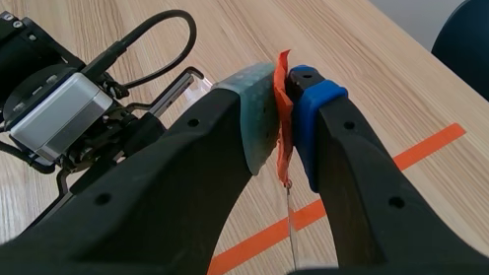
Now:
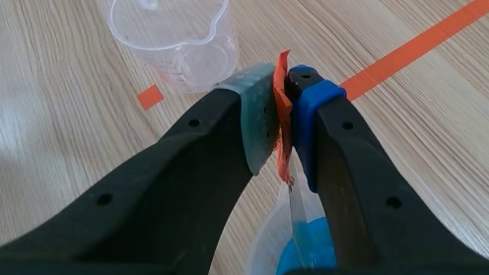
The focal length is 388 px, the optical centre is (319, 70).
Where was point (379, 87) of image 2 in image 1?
hidden
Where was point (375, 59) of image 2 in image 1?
hidden
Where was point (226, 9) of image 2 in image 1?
hidden
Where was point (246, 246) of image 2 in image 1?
out of view
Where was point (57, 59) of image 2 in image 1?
hidden
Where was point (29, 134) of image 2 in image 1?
hidden
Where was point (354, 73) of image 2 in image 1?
hidden
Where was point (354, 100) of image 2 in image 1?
hidden
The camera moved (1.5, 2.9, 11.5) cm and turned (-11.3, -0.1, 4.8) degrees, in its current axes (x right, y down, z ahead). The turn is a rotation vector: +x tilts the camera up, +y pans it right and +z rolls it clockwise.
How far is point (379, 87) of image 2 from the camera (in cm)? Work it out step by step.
Same point in image 1: hidden, so can't triangulate
Depth by eye: about 34.2 cm
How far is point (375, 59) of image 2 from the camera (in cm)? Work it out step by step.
Same point in image 1: hidden, so can't triangulate
Depth by eye: about 35.8 cm
